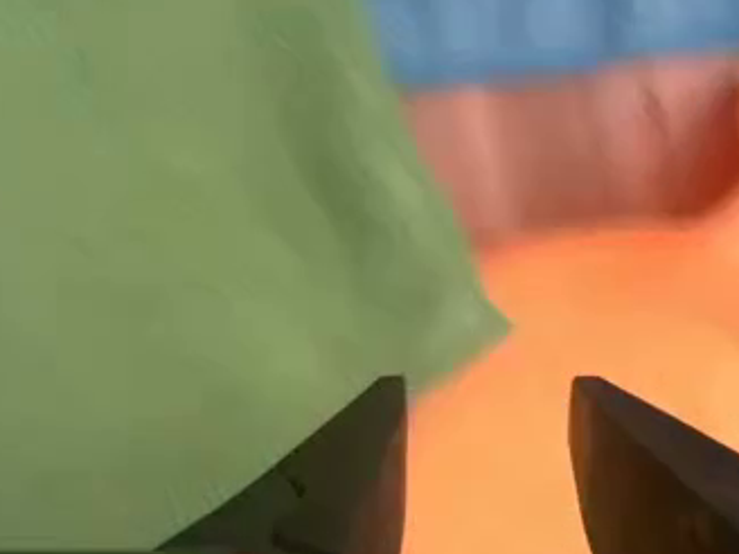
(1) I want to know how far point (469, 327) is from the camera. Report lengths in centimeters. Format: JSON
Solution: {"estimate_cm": 16.2}
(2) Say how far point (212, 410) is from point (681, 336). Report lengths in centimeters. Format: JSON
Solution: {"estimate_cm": 13.5}
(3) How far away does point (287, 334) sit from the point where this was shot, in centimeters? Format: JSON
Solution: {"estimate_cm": 13.9}
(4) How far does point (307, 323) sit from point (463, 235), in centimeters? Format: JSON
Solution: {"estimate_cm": 4.1}
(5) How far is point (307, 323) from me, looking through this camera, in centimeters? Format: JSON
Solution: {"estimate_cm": 14.2}
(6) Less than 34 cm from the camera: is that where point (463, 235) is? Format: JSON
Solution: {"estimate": true}
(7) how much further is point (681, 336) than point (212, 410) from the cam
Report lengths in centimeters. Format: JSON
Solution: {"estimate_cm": 6.8}
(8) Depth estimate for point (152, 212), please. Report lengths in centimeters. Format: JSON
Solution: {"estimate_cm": 12.3}
